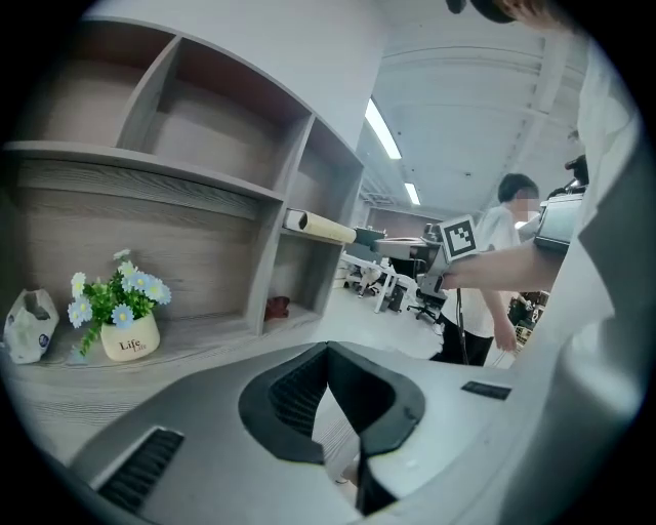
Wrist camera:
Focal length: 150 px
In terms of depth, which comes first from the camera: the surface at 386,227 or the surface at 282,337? The surface at 282,337
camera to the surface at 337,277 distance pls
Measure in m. Roughly 3.24 meters
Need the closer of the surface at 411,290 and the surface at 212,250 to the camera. The surface at 212,250
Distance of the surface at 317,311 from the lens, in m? Roughly 0.57 meters
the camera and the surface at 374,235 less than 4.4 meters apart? Yes
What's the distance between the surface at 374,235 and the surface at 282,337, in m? Roughly 2.56 meters
